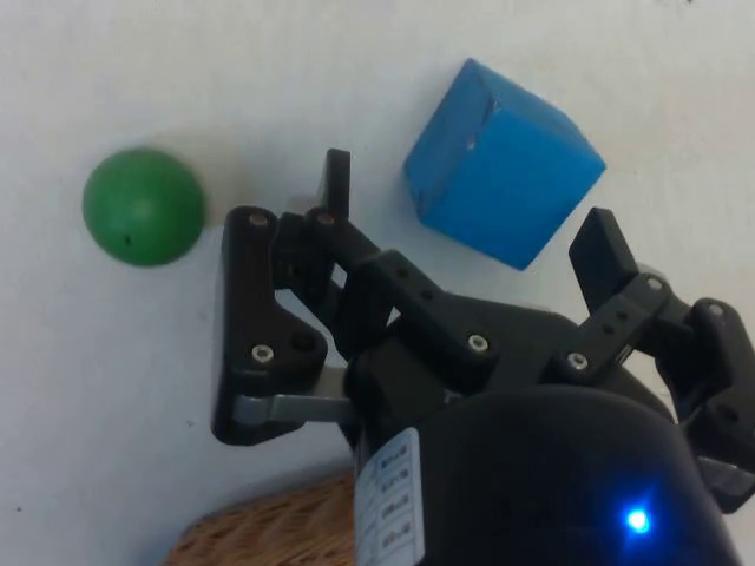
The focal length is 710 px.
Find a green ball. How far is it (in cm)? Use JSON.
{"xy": [145, 206], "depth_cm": 25.2}
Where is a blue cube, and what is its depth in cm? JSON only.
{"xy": [504, 177], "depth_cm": 24.0}
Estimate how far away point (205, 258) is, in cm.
31.3
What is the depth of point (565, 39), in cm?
27.4
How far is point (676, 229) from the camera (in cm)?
33.1
